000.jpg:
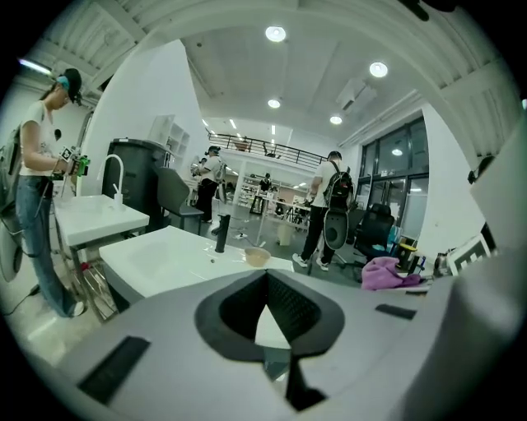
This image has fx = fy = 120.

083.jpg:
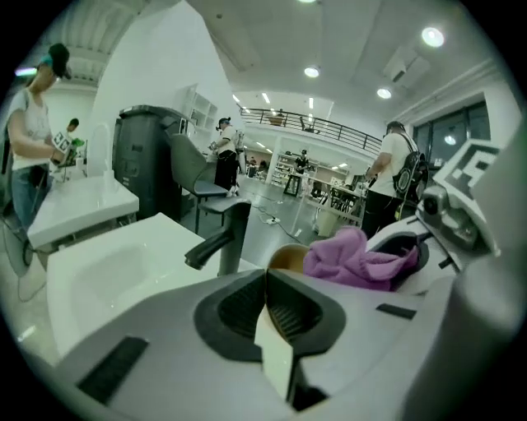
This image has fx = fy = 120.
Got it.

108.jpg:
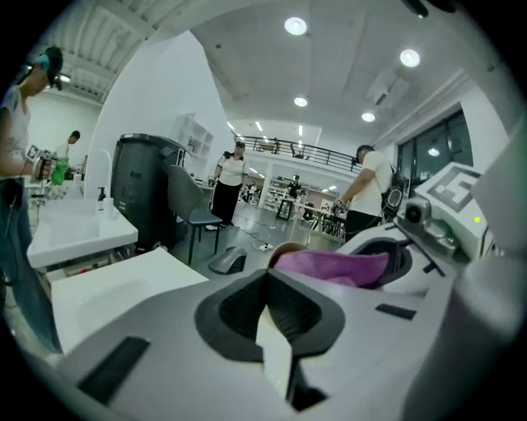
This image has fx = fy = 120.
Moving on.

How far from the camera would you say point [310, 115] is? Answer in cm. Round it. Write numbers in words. four hundred fourteen centimetres
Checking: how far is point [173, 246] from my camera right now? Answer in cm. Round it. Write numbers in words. one hundred five centimetres
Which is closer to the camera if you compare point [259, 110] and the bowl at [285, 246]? the bowl at [285, 246]
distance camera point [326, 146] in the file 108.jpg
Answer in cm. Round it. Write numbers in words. four hundred eighty-eight centimetres
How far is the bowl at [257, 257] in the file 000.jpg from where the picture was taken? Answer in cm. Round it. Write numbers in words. forty-six centimetres
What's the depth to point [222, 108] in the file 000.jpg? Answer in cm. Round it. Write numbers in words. four hundred forty-four centimetres
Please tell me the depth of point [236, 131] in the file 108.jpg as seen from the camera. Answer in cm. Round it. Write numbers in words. five hundred forty-nine centimetres
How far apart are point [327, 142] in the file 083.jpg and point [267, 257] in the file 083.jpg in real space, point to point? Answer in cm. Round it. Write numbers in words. four hundred seventy-eight centimetres
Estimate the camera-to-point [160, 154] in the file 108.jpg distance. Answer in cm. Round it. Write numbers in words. seventy-three centimetres
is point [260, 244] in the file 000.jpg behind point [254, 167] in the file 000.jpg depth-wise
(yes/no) no
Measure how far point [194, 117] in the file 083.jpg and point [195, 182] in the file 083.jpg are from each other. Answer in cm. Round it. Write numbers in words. two hundred four centimetres
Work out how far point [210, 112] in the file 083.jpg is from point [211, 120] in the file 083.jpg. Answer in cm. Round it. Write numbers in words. seventeen centimetres
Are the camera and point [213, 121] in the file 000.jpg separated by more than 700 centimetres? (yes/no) no
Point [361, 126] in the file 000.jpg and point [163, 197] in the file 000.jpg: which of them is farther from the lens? point [361, 126] in the file 000.jpg
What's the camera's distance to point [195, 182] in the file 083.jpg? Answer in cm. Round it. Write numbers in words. seventy-eight centimetres
